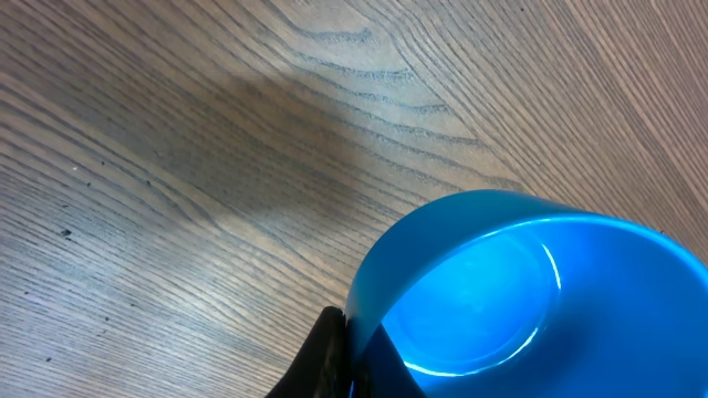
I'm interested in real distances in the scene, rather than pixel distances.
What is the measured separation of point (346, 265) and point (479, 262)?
12.8 centimetres

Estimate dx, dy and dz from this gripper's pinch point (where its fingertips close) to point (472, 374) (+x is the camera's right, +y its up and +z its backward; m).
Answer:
(0.041, -0.026, -0.027)

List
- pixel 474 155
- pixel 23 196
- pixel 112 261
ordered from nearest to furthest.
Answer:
pixel 23 196, pixel 112 261, pixel 474 155

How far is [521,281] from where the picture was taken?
118mm

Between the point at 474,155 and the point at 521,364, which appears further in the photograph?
the point at 474,155

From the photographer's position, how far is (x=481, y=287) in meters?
0.115

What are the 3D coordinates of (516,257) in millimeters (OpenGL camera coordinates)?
(51, -18, -114)

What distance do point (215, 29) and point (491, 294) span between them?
0.164 m

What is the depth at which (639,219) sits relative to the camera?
28.7 cm

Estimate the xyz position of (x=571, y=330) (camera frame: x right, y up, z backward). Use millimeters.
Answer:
(70, -43, -116)

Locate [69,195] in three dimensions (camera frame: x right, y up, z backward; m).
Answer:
(-0.141, 0.002, -0.175)

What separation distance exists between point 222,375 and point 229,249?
3.66 inches

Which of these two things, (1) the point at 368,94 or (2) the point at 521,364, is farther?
(1) the point at 368,94

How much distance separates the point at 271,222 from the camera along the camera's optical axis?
0.207m

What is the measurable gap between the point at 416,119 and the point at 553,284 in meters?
0.120

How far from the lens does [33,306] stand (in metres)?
0.189

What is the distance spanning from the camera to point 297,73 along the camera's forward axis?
0.601 feet

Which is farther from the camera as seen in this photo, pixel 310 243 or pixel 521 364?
pixel 310 243

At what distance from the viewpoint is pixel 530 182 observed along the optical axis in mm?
246

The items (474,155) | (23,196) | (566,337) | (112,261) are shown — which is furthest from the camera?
(474,155)

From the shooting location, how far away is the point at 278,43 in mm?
176

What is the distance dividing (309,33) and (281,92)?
0.104 feet

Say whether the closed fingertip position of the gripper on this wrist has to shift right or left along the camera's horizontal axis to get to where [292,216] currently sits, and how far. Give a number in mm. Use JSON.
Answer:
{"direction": "left", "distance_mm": 36}

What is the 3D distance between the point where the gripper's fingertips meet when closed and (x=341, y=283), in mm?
140

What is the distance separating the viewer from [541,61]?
0.710 feet

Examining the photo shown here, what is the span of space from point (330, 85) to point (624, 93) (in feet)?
0.664

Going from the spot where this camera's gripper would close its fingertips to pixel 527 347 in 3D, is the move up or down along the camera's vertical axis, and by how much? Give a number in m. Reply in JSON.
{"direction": "down", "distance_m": 0.018}
